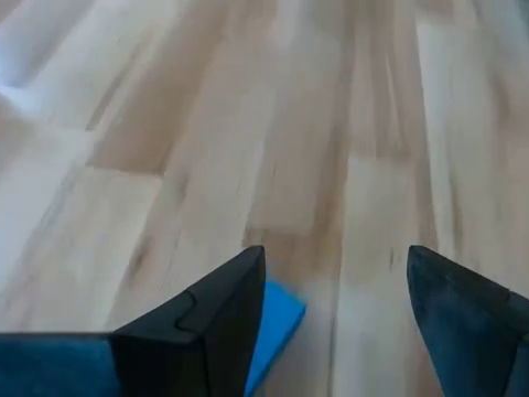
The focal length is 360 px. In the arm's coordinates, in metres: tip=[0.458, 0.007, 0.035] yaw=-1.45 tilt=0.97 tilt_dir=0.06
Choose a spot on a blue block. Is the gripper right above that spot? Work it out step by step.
Blue block: pixel (276, 332)
Spot straight below the gripper: (323, 309)
Error right in the image ≈ -0.019 m
Error up in the image ≈ -0.012 m
Image right, in the arm's axes = (cos(yaw), sin(yaw)) = (cos(-1.45), sin(-1.45)) = (0.121, -0.993)
Image up, in the arm's axes = (-sin(yaw), cos(yaw)) = (0.993, 0.121)
Move = error right × image right + error up × image up = -0.019 × (0.121, -0.993) + (-0.012) × (0.993, 0.121) = (-0.014, 0.017) m
Target = tip + move = (0.458, 0.007) + (-0.014, 0.017) = (0.444, 0.024) m
Length of the move = √((-0.014)² + 0.017²) = 0.022 m
Lined up (within 0.02 m)? 0.022 ≥ 0.02, so no
